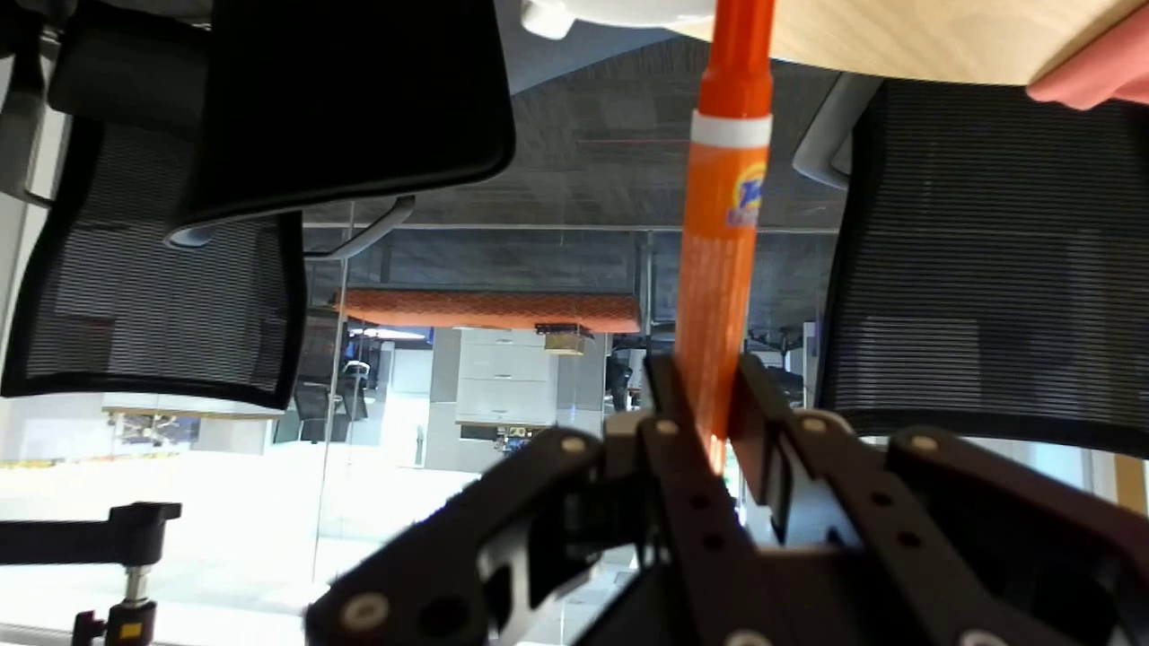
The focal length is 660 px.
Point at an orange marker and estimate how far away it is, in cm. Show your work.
Pixel: (732, 115)
Endpoints: (683, 228), (755, 237)
Size in the image = √((755 - 683)² + (237 - 228)²) = 73 px
Physical size ≈ 1.5 cm
Depth = focal length × physical size / size in the image = 660 × 1.5 / 73 = 13.6 cm
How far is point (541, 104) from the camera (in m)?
1.964
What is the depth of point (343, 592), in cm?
8.5
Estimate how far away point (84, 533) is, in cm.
43.3
